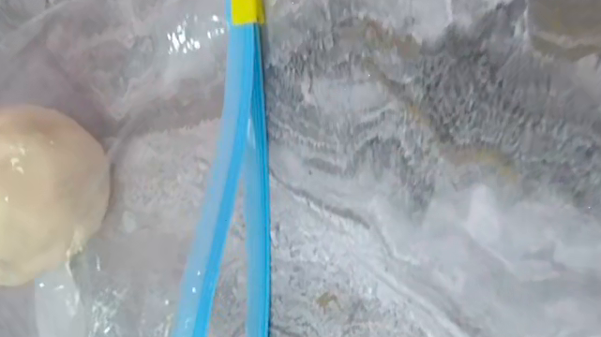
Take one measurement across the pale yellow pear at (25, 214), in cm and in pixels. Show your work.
Real size: about 7.5 cm
Edge pixels: (25, 104), (25, 285)
Apparent size = 285 - 104 = 181 px
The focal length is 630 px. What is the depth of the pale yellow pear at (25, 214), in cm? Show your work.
Depth = focal length * real size / apparent size = 630 * 7.5 / 181 = 26.1 cm
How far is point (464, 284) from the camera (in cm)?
18.5
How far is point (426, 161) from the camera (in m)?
0.188
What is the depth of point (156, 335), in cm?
29.4
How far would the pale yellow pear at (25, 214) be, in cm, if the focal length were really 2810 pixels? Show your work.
Depth = focal length * real size / apparent size = 2810 * 7.5 / 181 = 116.4 cm
